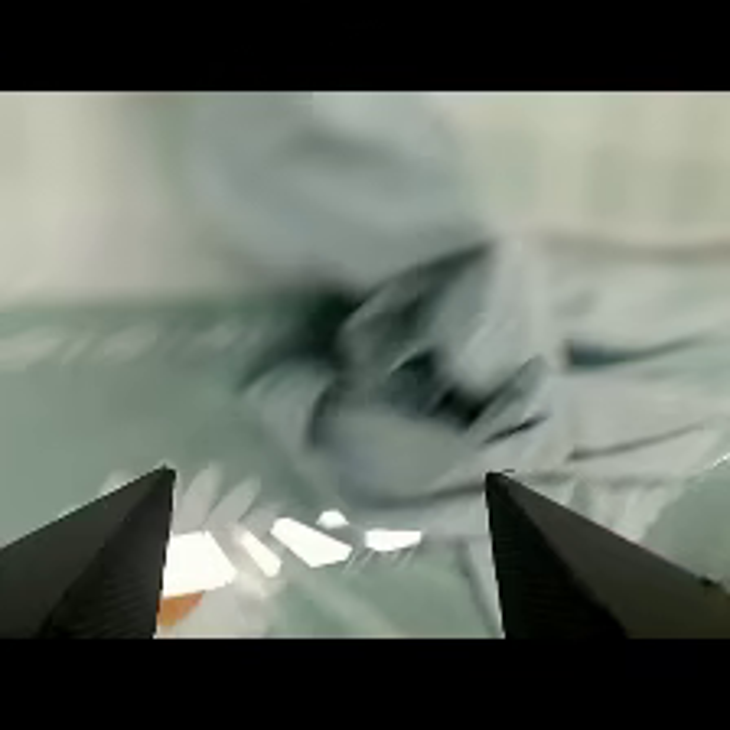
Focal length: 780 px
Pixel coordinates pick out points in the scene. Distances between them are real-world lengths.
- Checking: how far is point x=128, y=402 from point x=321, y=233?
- Straight-line distance, point x=128, y=402 to point x=321, y=233: 0.101 m.
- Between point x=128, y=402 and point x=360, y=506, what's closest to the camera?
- Measured from the camera, the closer of point x=128, y=402 and point x=360, y=506 is point x=128, y=402.
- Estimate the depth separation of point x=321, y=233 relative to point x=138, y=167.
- Taking point x=138, y=167 as the reference, point x=321, y=233 is farther away by 0.050 m.
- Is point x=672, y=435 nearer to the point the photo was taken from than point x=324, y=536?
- no
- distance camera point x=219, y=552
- The camera depth at point x=219, y=552 is 0.329 m.
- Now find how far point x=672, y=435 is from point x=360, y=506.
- Taking depth into account, point x=360, y=506 and point x=672, y=435 are 0.265 m apart.
